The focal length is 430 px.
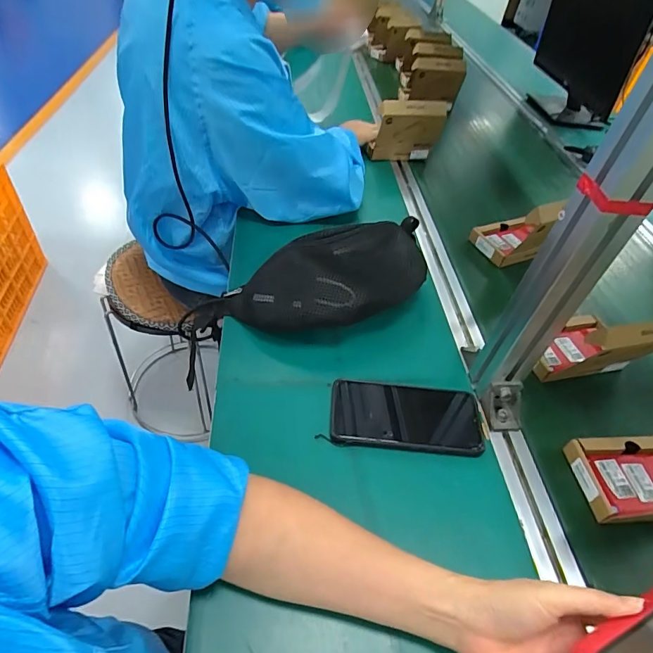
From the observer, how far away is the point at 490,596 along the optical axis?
311mm

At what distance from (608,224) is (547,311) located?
96 millimetres

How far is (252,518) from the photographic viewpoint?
1.059ft

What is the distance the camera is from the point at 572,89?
1.355m

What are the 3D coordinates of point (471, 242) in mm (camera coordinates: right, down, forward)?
(254, -147, 747)

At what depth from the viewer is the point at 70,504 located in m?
0.201

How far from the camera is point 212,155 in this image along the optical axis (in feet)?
1.929

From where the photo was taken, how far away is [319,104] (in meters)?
1.059

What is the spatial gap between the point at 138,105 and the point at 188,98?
126 millimetres

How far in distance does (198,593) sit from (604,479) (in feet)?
1.317

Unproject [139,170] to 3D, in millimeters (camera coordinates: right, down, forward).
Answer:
(-276, -230, 631)

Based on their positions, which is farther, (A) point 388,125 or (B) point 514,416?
(A) point 388,125

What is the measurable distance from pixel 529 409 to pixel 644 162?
0.293 meters

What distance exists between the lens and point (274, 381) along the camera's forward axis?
0.494 meters

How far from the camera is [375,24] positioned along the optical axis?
1.583 meters

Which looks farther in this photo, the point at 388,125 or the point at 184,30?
the point at 388,125

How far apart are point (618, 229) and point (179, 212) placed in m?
0.553

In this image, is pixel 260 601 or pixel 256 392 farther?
pixel 256 392

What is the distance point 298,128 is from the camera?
0.593 metres

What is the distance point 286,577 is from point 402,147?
84.7 centimetres

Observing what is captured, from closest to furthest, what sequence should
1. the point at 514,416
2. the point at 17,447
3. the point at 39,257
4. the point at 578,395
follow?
the point at 17,447 → the point at 514,416 → the point at 578,395 → the point at 39,257

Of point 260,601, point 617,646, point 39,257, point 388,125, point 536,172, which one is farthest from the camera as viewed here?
point 39,257

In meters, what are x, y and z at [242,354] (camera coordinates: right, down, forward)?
(-0.103, 0.035, 0.524)
